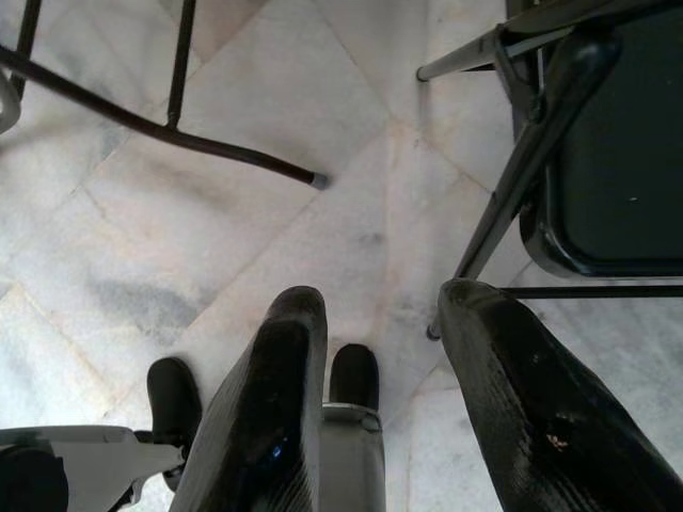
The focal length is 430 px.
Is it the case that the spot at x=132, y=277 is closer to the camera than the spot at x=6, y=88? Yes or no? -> no
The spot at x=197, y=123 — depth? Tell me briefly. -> The spot at x=197, y=123 lies at roughly 0.74 m from the camera.
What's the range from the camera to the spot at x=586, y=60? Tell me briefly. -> In this image, the depth of the spot at x=586, y=60 is roughly 0.20 m.
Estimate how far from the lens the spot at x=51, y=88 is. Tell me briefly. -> Measured from the camera, the spot at x=51, y=88 is 0.48 m away.
